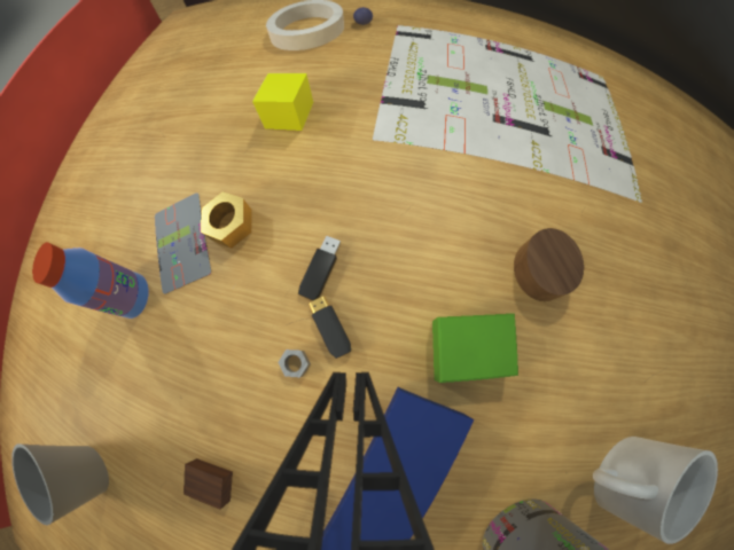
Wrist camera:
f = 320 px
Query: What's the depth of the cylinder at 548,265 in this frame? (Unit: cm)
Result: roughly 21.0 cm
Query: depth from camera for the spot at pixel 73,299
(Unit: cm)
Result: roughly 16.4 cm
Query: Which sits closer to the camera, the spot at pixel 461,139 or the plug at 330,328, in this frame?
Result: the plug at 330,328
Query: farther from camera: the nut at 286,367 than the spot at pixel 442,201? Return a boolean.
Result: false
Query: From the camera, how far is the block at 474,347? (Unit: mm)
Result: roughly 199 mm
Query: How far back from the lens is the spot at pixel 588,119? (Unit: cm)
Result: roughly 27.8 cm
